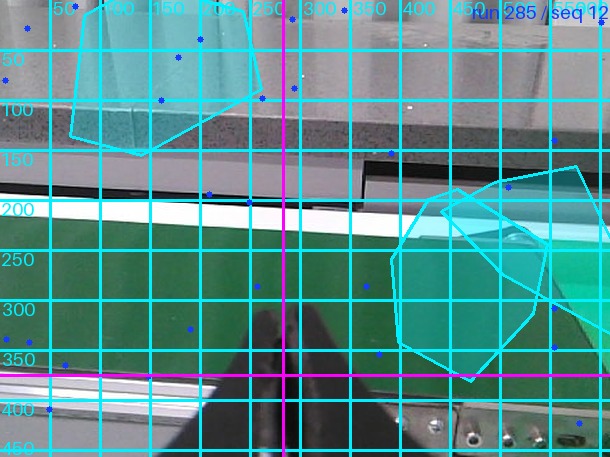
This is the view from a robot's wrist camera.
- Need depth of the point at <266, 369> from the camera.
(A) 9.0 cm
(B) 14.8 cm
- A
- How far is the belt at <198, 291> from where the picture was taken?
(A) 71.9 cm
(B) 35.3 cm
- B
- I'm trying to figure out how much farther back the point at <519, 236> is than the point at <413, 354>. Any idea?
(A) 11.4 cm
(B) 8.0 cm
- A
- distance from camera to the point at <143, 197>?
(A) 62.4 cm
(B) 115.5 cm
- A
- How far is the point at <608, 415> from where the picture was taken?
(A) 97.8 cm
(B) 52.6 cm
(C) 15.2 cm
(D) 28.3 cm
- D
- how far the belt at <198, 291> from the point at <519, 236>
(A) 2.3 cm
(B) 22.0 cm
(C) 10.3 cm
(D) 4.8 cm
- B
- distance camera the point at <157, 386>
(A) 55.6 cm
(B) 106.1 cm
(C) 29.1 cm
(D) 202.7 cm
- C
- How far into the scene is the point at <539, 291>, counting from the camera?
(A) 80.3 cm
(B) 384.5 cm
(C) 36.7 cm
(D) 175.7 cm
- C
